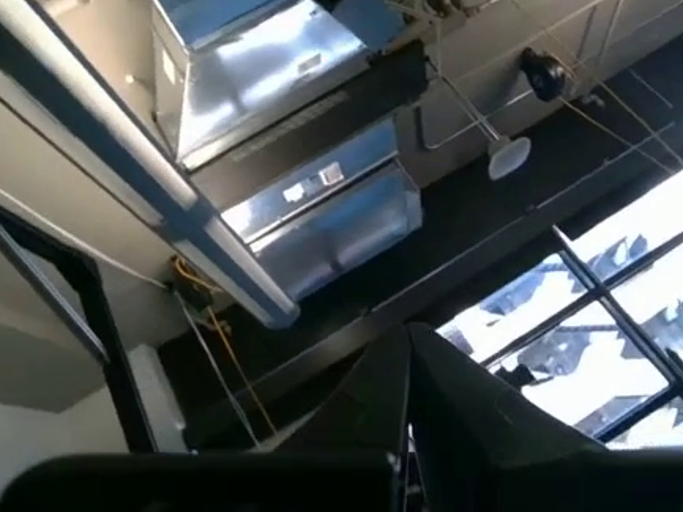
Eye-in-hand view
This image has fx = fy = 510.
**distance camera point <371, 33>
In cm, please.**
209.4 centimeters

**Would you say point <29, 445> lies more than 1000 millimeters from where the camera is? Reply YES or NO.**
YES

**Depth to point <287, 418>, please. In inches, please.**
152.7 inches

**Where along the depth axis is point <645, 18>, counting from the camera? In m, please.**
3.877 meters

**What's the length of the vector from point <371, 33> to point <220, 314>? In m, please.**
2.755 meters

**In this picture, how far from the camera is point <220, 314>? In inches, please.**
165.4 inches

